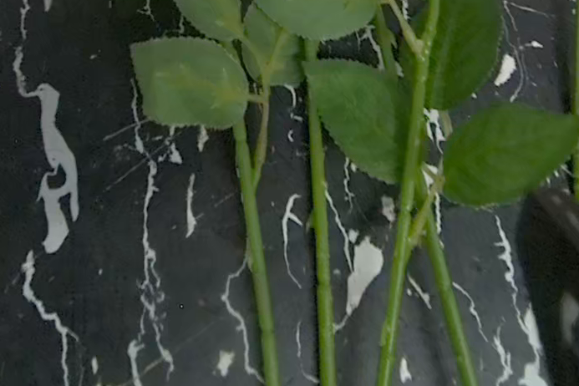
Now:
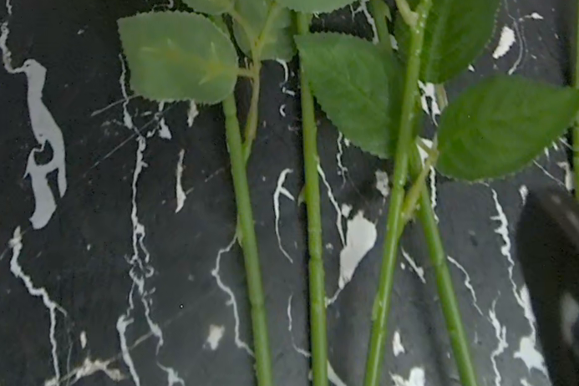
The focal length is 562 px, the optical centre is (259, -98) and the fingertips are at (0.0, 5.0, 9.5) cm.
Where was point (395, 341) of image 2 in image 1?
[402, 367]
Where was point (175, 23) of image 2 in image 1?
[187, 49]
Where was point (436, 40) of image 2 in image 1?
[440, 67]
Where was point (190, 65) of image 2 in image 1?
[202, 91]
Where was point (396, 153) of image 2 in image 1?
[402, 179]
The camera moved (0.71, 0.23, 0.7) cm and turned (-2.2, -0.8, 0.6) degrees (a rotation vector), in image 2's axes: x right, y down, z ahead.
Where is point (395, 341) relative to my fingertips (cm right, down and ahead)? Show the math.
Match in image 1: (402, 367)
Lens distortion: small
With the camera's turn undone = (402, 367) rotated by (2.2, 0.8, -0.6) degrees = (411, 332)
Disparity in x = 411 - 395 = 16 px
Pixels from centre = 411 - 259 = 152 px
Depth = (focal length * move right - pixels from centre * move ahead) / disparity = (562 * 0.71 - 152 * 0.7) / 16 = (399.02 - 106.4) / 16 = 292.62 / 16 = 18.3 cm
Right of the camera: about 4.4 cm
Down from the camera: about 13.5 cm
Offset = (right, down, depth) - fingertips = (4.4, 13.5, 18.3) - (0.0, 5.0, 9.5) = (4.4, 8.5, 8.8) cm
Would closing now pinch that exact spot? no
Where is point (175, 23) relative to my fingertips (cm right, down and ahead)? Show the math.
Match in image 1: (187, 49)
Lens distortion: small
With the camera's turn undone = (187, 49) rotated by (2.2, 0.8, -0.6) degrees = (197, 27)
Disparity in x = 197 - 175 = 22 px
Pixels from centre = 197 - 259 = -62 px
Depth = (focal length * move right - pixels from centre * move ahead) / disparity = (562 * 0.71 - (-62) * 0.7) / 22 = (399.02 - (-43.4)) / 22 = 442.42 / 22 = 20.1 cm
Right of the camera: about -3.0 cm
Down from the camera: about 4.1 cm
Offset = (right, down, depth) - fingertips = (-3.0, 4.1, 20.1) - (0.0, 5.0, 9.5) = (-3.0, -0.9, 10.6) cm
Would closing now pinch that exact spot? no
